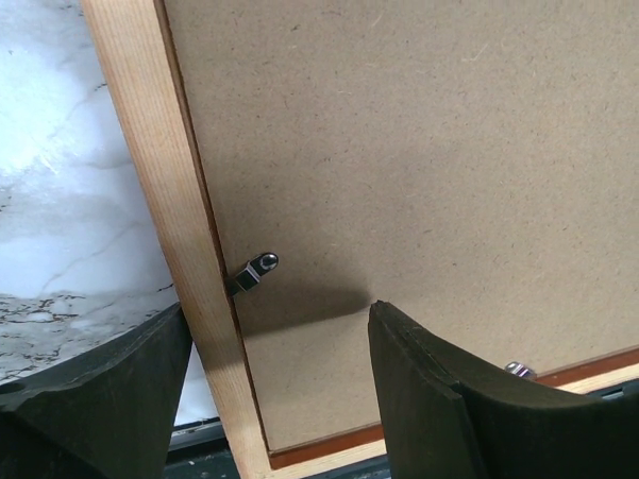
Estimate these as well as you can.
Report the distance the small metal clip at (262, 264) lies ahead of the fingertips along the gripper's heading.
9 millimeters
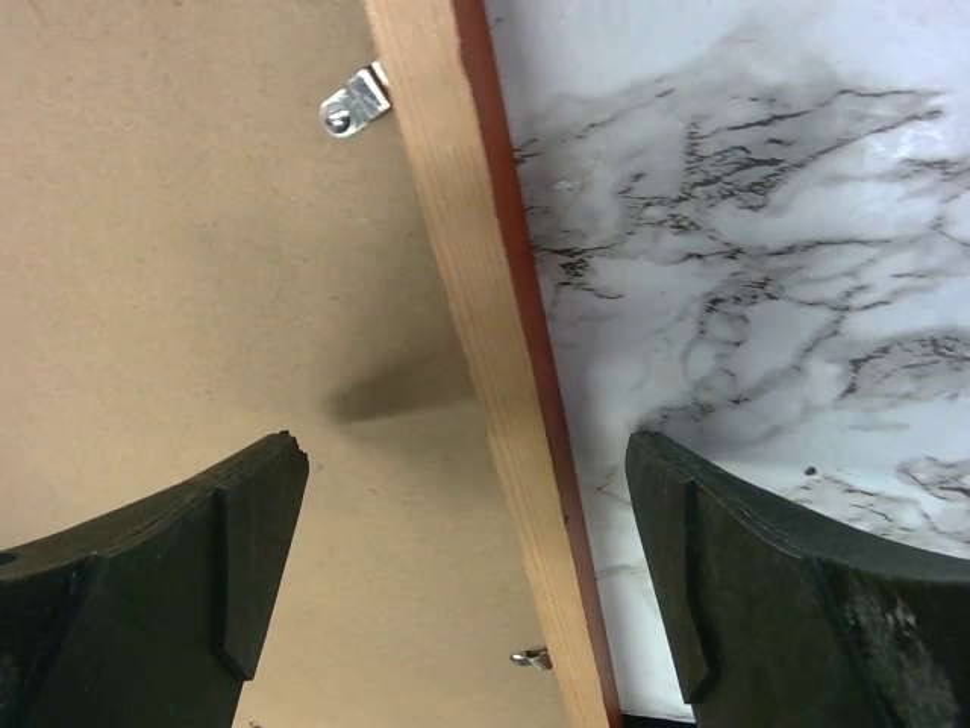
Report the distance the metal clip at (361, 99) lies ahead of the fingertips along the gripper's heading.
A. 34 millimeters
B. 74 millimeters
A
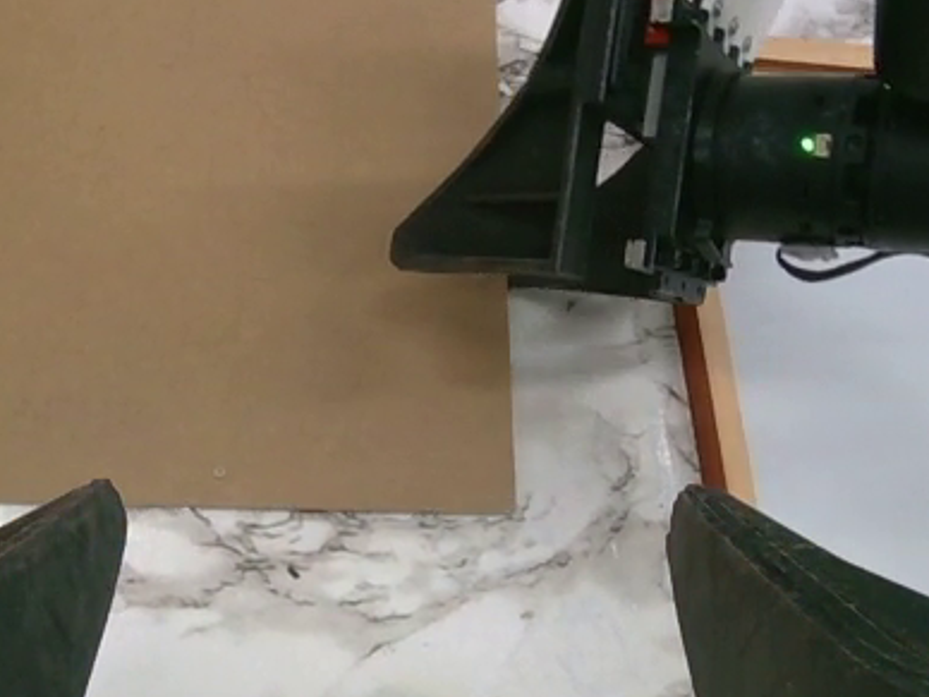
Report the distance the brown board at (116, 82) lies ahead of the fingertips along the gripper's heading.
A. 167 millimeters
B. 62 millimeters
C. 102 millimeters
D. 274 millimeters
D
